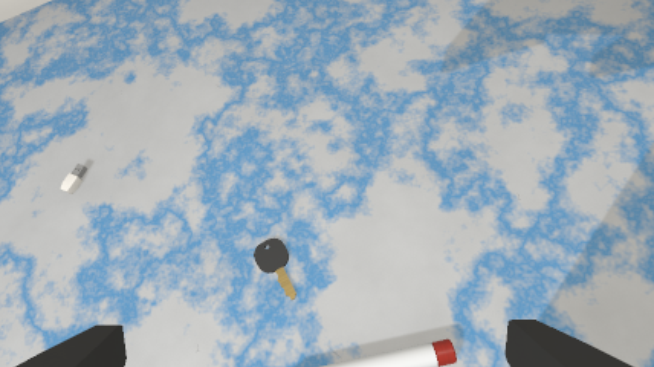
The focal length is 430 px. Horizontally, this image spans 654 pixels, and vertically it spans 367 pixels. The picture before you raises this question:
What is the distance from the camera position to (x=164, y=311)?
33.8cm

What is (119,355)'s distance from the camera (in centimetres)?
10.9

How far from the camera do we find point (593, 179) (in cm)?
35.2

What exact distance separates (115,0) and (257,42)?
0.20m

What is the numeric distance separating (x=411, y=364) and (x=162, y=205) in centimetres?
25.0

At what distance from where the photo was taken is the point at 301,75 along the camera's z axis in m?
0.43

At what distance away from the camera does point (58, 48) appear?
0.49 m

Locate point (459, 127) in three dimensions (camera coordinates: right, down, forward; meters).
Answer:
(0.116, -0.049, 0.386)

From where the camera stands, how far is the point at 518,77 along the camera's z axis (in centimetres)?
40.3

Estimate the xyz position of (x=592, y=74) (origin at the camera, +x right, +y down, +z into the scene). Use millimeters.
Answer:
(235, -96, 396)

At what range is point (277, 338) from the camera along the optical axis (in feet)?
1.05

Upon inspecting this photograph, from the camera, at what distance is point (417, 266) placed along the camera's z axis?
33.5 centimetres

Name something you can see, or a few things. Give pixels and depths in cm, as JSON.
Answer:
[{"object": "plug", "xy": [74, 179], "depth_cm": 39.2}, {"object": "key", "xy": [275, 262], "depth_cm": 34.4}]
